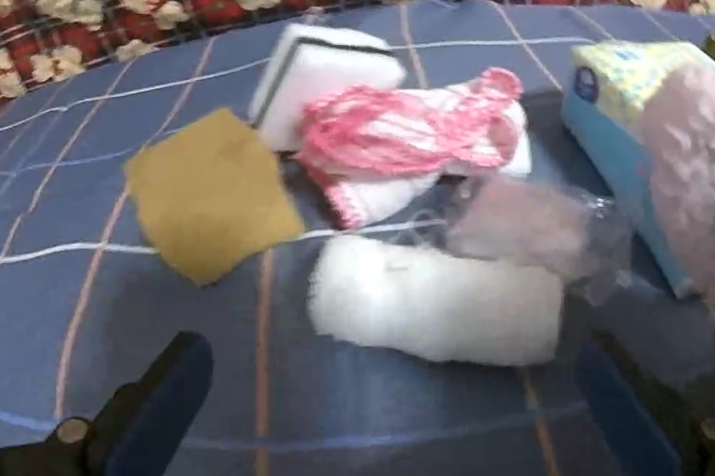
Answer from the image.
[INFO] estimated width of the white roll near (x=428, y=303): 34 mm
[INFO] the white roll near (x=428, y=303) len: 79 mm
[INFO] estimated depth of the white roll near (x=428, y=303): 131 mm
